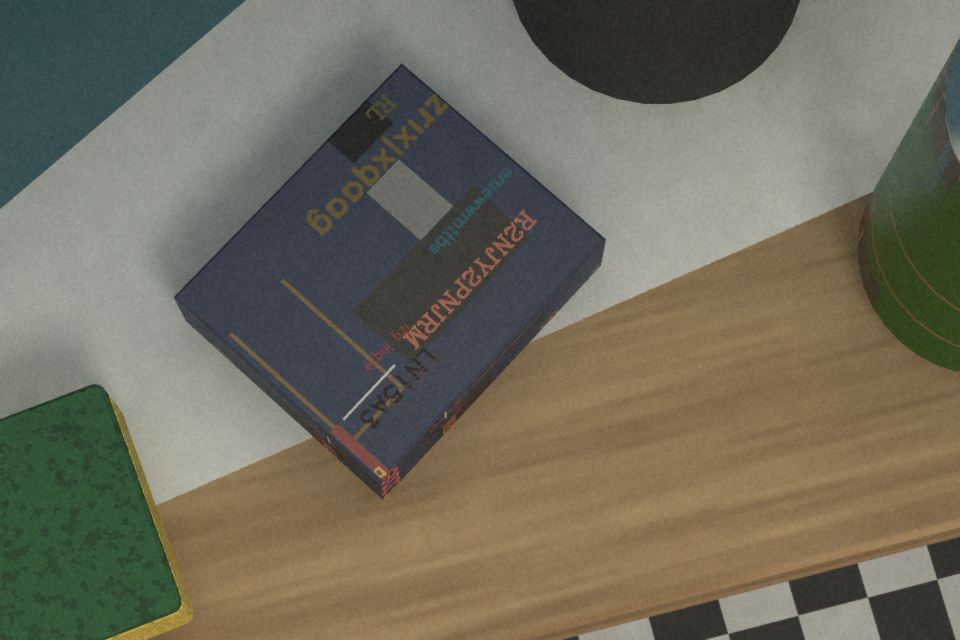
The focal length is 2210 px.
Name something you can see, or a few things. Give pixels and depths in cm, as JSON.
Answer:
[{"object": "box", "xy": [391, 279], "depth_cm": 55.7}]

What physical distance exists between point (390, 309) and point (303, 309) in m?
0.022

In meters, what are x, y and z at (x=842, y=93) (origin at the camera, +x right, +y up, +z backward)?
(0.098, 0.061, -0.597)

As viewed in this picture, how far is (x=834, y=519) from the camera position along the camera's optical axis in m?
0.569

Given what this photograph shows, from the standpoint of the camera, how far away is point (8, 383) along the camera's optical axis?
0.577 m

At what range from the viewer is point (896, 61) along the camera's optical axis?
1.965 feet

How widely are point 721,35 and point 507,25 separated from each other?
0.072 meters

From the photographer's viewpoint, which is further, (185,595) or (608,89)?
(608,89)

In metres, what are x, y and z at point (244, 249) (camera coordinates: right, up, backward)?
(-0.059, 0.018, -0.559)

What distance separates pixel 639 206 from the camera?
58.9 cm

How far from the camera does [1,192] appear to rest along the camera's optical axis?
0.581 meters

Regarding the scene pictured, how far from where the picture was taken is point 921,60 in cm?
59.9

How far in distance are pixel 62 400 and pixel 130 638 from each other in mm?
61

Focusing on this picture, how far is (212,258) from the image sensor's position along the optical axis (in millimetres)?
559

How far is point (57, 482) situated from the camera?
1.772 feet

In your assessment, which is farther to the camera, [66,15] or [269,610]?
[269,610]

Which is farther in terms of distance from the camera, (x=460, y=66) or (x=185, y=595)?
(x=460, y=66)

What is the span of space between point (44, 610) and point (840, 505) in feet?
0.664
